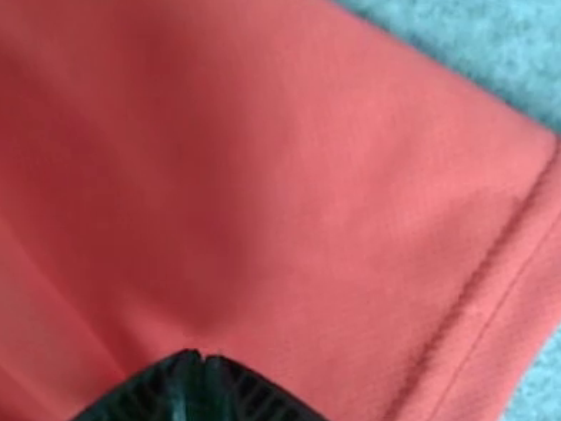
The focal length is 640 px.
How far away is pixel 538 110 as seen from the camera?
0.14 metres

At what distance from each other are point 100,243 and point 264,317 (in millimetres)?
37

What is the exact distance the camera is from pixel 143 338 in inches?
5.26

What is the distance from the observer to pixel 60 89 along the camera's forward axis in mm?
130

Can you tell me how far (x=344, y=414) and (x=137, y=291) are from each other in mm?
51

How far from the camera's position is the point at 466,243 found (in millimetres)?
130

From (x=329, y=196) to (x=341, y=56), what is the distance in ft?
0.09

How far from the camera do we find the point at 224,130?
12.9cm

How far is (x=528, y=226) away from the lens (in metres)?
0.13

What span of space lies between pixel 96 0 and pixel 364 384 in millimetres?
94

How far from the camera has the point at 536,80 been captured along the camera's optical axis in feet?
0.46

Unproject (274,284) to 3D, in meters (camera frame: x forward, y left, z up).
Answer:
(0.133, 0.001, -0.015)

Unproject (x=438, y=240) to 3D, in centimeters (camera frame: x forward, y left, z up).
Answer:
(13.0, -3.2, -0.6)

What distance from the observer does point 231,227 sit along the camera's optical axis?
0.13 meters

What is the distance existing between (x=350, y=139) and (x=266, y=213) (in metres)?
0.02

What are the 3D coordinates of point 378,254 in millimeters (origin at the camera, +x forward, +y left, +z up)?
(131, -20, -9)

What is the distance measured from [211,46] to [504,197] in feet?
0.21

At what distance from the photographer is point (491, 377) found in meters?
0.14
